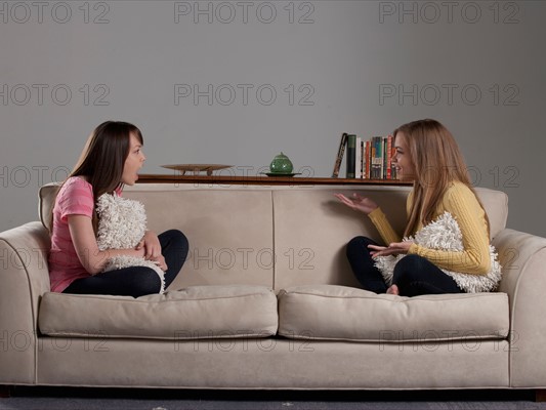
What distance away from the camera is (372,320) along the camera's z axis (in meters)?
2.67

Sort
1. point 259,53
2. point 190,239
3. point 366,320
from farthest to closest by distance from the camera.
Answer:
point 259,53
point 190,239
point 366,320

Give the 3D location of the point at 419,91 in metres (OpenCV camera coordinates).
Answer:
(0.91, -0.70, 5.20)

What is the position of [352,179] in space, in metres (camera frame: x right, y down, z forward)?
(0.36, -0.11, 3.79)

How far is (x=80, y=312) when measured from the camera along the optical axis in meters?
2.67

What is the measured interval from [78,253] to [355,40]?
2917mm

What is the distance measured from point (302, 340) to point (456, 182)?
81 cm

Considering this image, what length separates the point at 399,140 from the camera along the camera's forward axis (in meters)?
3.14

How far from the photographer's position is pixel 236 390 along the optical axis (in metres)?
2.88

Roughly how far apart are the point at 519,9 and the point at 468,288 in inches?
114

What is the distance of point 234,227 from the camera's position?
3.25 m

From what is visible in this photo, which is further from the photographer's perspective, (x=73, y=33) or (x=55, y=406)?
(x=73, y=33)

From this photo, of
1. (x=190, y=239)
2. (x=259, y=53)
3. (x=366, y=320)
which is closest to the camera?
(x=366, y=320)

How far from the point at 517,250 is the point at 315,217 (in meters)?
0.79

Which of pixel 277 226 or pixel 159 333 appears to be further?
pixel 277 226

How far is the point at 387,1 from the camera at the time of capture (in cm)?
518

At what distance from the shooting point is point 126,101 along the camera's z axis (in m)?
5.20

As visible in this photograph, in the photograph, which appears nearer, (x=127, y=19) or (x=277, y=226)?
(x=277, y=226)

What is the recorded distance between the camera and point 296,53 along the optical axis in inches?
204

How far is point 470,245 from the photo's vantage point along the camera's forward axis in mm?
2864

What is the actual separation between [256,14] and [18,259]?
116 inches

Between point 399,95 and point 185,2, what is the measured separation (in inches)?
56.6

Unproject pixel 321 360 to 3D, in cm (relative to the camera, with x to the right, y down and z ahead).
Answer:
(15, 50, 269)
